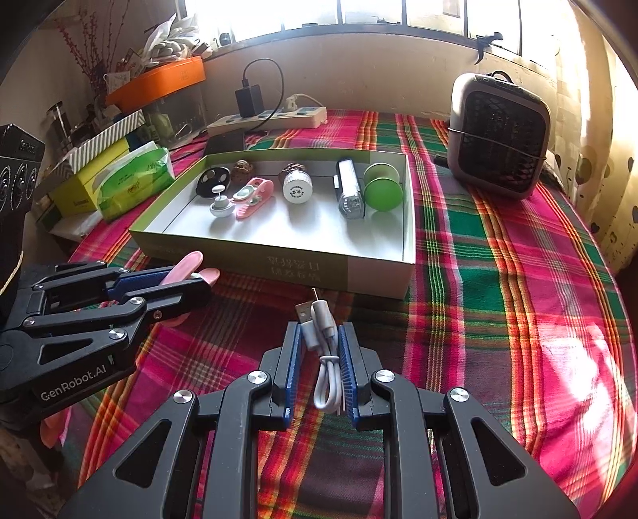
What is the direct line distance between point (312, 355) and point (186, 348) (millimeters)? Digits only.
86

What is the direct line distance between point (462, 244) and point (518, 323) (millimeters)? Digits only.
81

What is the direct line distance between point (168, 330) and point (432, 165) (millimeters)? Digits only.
326

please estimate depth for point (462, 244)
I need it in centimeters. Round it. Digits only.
18

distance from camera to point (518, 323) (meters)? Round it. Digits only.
0.13

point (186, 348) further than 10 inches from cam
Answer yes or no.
No.

